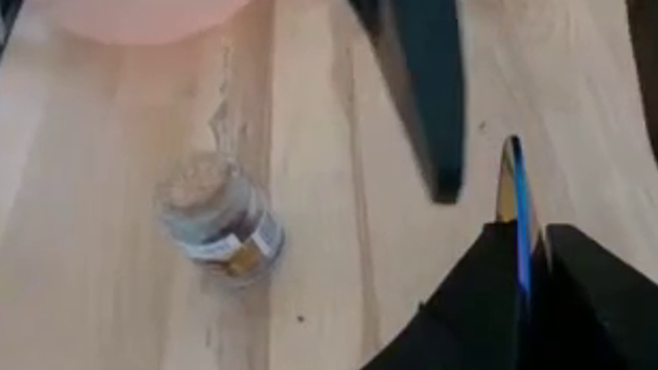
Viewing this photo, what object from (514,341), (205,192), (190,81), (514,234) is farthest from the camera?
(190,81)

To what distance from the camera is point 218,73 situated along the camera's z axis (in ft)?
1.38

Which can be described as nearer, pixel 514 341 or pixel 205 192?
pixel 514 341

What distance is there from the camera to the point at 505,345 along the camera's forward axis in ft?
0.21

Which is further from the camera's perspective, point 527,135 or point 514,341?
point 527,135

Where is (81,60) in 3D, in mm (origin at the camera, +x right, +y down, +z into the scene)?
(-152, -80, 464)

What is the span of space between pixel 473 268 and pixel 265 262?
24.0 cm

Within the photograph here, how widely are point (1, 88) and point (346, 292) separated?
0.928ft

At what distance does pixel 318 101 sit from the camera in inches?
15.14

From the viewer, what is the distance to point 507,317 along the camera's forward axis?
0.07 metres

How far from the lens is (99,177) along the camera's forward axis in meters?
0.40

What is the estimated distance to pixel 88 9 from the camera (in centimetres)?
41.2

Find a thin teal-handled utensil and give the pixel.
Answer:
(510, 207)

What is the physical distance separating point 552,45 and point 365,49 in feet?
0.35

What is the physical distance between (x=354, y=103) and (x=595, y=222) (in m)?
0.15

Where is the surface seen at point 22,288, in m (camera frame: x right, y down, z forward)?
(-0.142, 0.048, 0.364)

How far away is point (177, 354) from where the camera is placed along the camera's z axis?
31.6 cm

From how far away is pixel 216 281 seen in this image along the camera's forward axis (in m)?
0.33
